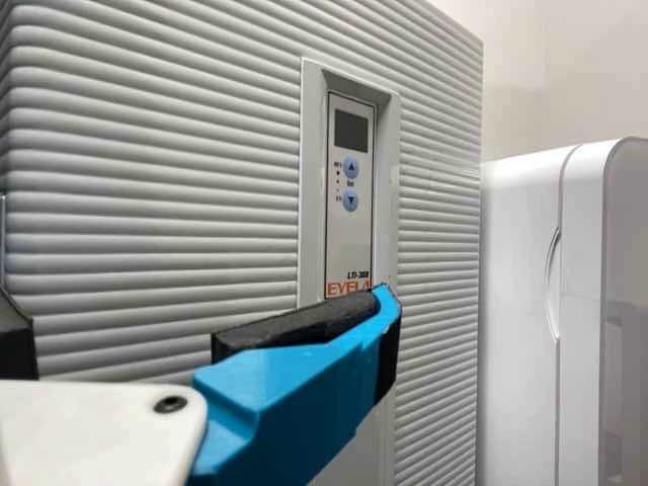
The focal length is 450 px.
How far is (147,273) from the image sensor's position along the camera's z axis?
14.6 centimetres

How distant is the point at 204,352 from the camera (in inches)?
6.26

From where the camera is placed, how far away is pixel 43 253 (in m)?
0.129

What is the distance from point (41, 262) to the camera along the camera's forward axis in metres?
0.128

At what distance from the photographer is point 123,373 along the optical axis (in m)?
0.142
